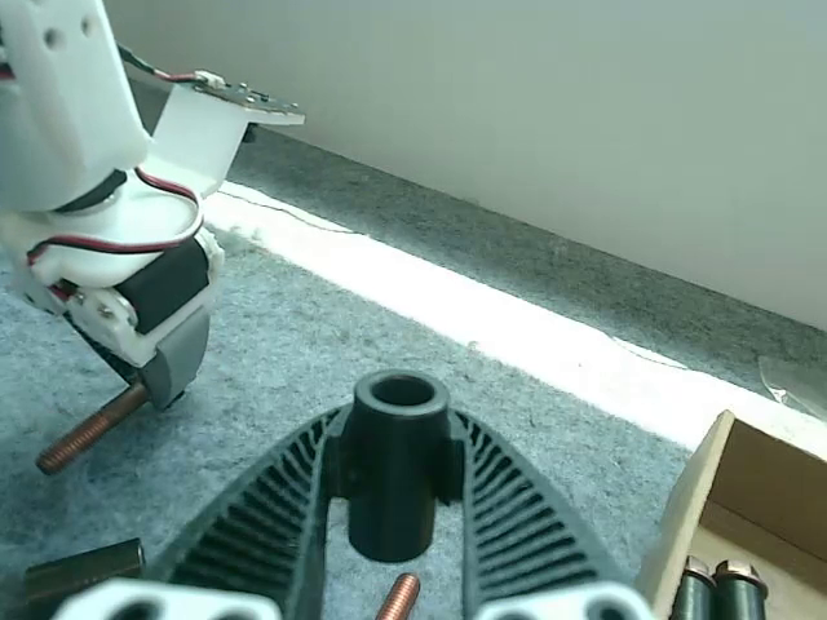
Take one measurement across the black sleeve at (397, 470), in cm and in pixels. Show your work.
Real size ≈ 4.1 cm
Edges: (397, 371), (397, 562)
Apparent size = 562 − 371 = 191 px
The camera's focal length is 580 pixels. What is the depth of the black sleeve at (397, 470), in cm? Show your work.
Depth = focal length × real size ÷ apparent size = 580 × 4.1 ÷ 191 = 12.5 cm
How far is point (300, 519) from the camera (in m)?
0.091
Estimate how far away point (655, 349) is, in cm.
37.4
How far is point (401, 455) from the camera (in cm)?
11.5
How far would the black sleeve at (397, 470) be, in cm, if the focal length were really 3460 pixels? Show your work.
Depth = focal length × real size ÷ apparent size = 3460 × 4.1 ÷ 191 = 74.3 cm
